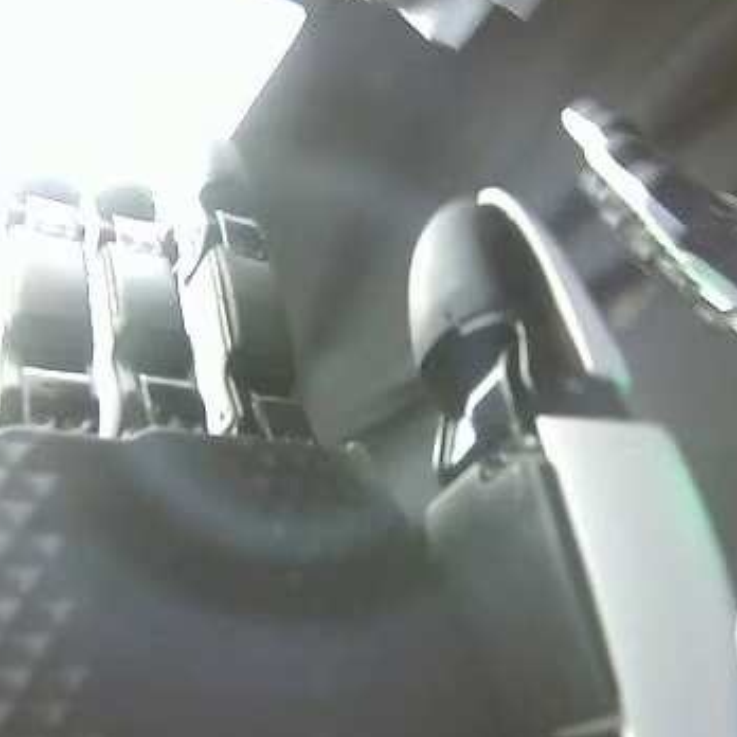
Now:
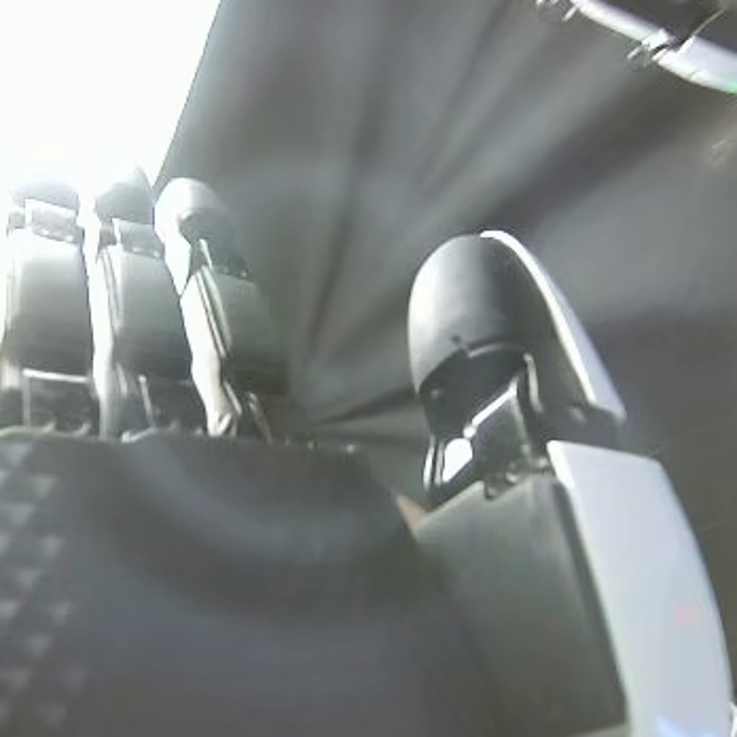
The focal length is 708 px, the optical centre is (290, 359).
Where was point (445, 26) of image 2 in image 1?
[435, 198]
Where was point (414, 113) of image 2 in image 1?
[392, 272]
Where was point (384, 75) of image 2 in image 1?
[369, 232]
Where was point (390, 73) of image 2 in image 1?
[375, 231]
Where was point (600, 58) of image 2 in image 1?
[577, 253]
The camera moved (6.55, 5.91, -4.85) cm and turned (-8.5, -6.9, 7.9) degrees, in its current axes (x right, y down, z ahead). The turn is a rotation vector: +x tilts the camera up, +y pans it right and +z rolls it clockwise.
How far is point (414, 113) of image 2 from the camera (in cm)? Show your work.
Match in image 1: (392, 272)
Lens distortion: small
Corrected for the turn = (392, 272) rotated by (8.5, 6.9, -7.9) degrees = (464, 139)
Shift in x = 464 - 414 = 50 px
Pixels from centre = 464 - 290 = 174 px
Depth = (focal length * move right - pixels from centre * move ahead) / shift = (708 * 6.55 - 174 * (-4.85)) / 50 = (4637.4 - (-843.9)) / 50 = 5481.3 / 50 = 109.6 cm
